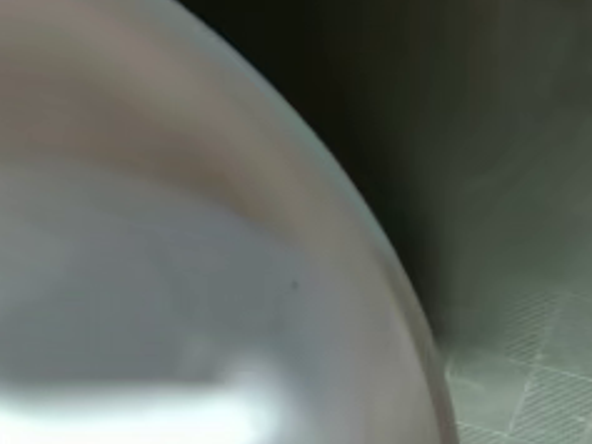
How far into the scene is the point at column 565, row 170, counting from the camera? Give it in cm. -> 11.1 cm
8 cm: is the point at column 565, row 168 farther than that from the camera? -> yes
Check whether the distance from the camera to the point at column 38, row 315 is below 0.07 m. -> no
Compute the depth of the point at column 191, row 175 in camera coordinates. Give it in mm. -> 104 mm
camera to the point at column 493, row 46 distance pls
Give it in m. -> 0.107 m
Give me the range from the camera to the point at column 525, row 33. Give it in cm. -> 10.7 cm
